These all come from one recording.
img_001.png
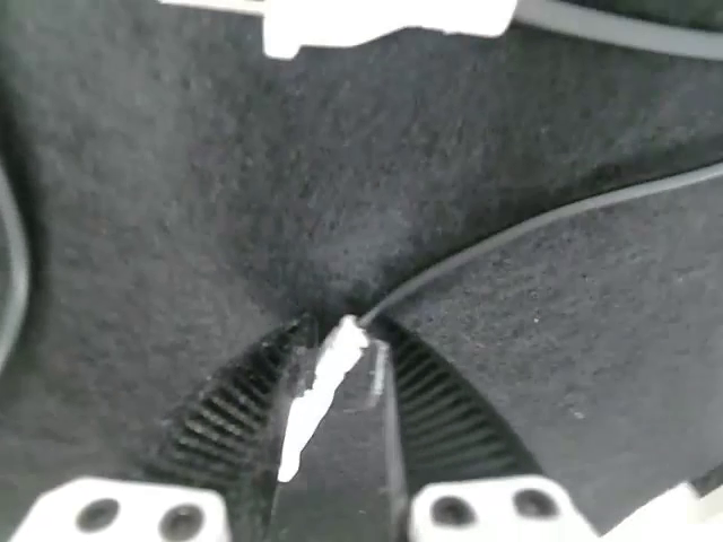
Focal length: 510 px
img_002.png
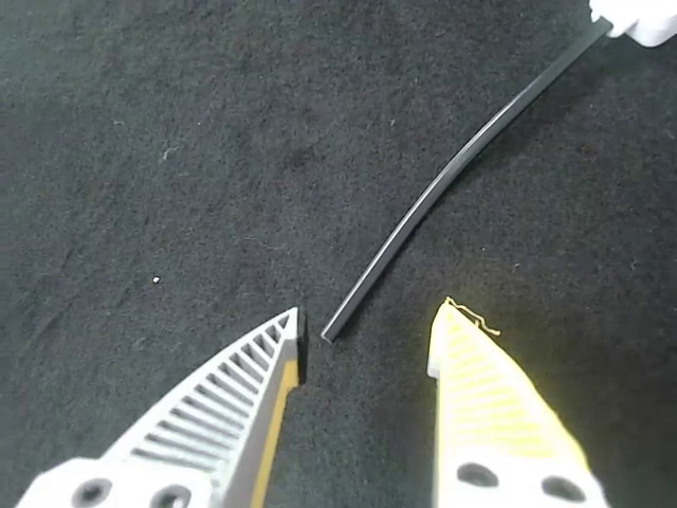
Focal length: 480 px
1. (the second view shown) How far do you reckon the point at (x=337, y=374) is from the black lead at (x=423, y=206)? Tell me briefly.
It's about 6.1cm.
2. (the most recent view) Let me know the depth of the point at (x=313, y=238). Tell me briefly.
16.8cm.
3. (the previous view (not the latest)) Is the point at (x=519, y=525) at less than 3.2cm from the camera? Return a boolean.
false
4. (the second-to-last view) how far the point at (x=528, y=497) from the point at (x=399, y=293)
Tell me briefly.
It comes to 5.7cm.
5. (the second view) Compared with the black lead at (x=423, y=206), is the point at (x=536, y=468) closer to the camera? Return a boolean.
true
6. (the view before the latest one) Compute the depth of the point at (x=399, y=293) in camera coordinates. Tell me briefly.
It's about 12.4cm away.
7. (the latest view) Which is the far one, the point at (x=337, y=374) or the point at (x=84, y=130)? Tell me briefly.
The point at (x=84, y=130), I'd say.
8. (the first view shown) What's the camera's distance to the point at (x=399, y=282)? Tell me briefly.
Close to 12.2cm.
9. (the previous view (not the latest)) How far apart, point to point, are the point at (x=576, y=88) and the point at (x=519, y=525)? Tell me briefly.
Close to 8.0cm.
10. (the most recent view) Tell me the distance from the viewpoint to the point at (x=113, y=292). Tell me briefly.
Maybe 18.6cm.
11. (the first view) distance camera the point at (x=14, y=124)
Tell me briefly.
Somewhere near 8.5cm.
